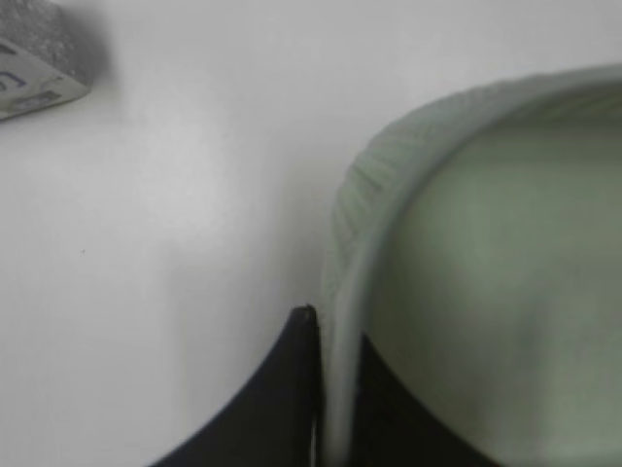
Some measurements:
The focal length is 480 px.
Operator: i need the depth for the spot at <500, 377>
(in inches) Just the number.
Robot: 7.2
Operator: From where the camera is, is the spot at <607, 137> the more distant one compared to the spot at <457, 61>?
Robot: Nope.
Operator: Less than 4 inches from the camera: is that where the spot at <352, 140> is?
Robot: Nope.
